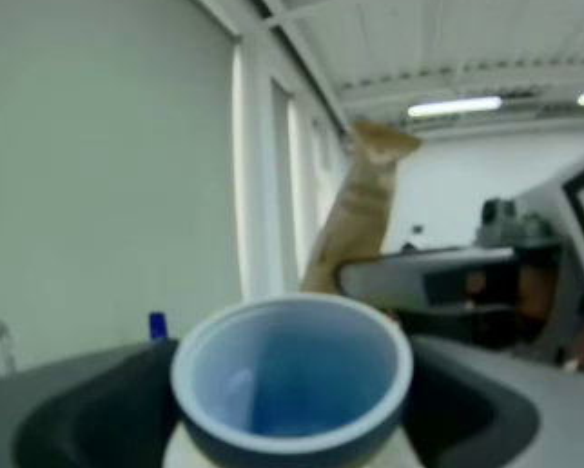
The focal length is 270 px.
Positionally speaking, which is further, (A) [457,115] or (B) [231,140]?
(A) [457,115]

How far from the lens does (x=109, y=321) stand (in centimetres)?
82.2

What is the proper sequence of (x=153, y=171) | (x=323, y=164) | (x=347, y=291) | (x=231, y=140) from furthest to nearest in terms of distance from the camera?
1. (x=323, y=164)
2. (x=231, y=140)
3. (x=153, y=171)
4. (x=347, y=291)

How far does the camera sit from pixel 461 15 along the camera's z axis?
166.9 cm

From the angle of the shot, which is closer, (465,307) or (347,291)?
(465,307)

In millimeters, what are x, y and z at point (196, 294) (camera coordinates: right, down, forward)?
(-454, 297, 1267)

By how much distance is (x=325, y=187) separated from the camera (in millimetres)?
3181

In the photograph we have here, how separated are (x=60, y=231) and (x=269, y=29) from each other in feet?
6.269

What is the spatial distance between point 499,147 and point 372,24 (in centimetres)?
310.6

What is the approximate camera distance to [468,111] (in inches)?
135.60

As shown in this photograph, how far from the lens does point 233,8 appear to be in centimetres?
131.9

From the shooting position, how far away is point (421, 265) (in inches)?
5.80

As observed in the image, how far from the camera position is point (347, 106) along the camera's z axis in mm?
3083

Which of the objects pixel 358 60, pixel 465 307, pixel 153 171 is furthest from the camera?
pixel 358 60

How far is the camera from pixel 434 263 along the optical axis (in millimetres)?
145

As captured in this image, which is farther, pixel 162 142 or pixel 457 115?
pixel 457 115

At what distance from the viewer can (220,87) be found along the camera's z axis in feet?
4.783

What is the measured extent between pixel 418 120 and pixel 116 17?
410.0 cm

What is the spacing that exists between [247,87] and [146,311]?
1407mm

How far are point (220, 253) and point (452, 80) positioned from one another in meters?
3.113

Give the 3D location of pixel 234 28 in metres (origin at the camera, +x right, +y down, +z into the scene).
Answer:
(-0.376, -1.357, 1.494)

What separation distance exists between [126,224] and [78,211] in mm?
192

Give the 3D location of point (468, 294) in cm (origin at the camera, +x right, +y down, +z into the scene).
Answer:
(9.7, 3.5, 13.7)
